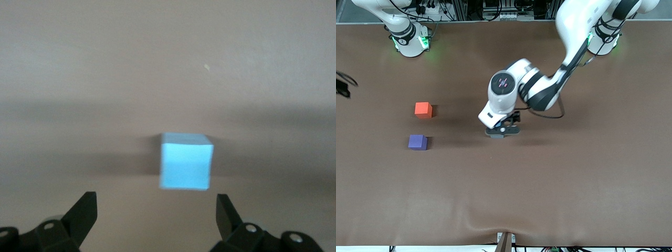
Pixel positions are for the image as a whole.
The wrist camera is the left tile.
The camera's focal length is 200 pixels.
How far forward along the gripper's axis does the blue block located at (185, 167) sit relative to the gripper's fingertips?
8.9 cm.
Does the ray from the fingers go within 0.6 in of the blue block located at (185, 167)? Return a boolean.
False
